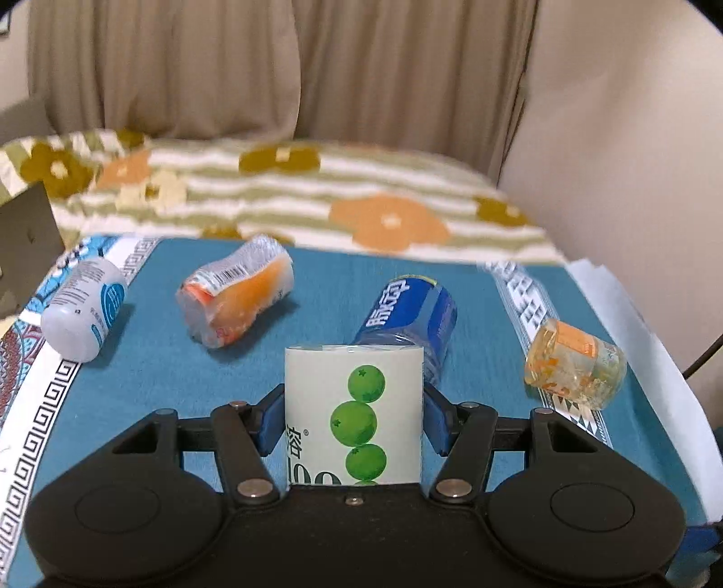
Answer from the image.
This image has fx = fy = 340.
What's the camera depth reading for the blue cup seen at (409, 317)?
Roughly 0.223 m.
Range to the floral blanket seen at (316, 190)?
Roughly 0.836 m.
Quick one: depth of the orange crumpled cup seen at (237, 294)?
Roughly 0.228 m.
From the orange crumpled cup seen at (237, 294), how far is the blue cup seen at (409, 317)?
Roughly 0.119 m.
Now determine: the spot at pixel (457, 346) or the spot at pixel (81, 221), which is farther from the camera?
The spot at pixel (81, 221).
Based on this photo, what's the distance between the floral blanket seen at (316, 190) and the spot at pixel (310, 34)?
Roughly 0.680 m.
